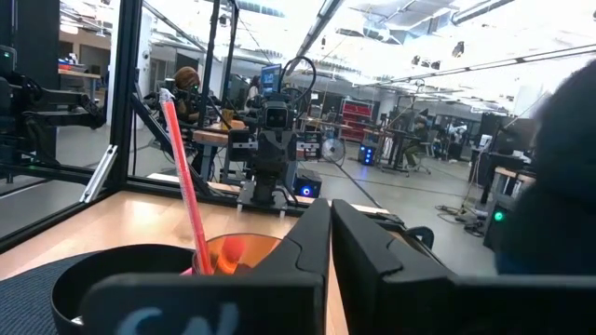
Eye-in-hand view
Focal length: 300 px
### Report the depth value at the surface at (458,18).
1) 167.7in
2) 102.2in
1)

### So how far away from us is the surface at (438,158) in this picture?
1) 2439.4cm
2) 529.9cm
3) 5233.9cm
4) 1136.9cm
2)

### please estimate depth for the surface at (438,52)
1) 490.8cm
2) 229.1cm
1)

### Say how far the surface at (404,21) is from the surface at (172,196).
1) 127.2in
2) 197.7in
2)

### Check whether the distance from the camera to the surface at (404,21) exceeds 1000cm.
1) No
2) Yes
1)

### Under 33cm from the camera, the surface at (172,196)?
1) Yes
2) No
2)

